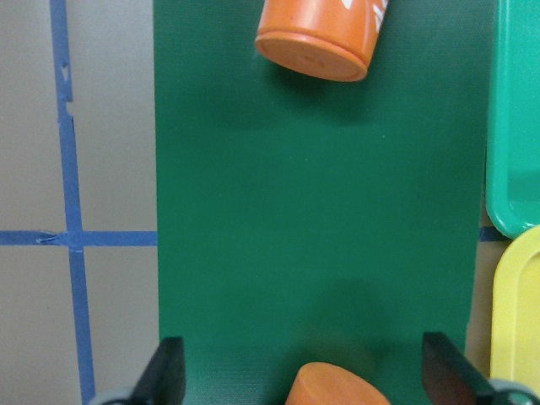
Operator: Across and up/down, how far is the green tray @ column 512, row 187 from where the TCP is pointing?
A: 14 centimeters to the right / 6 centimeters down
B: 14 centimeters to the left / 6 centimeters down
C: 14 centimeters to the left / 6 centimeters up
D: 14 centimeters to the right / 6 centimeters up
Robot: D
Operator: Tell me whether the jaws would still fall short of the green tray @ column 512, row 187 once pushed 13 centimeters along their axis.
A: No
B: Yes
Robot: A
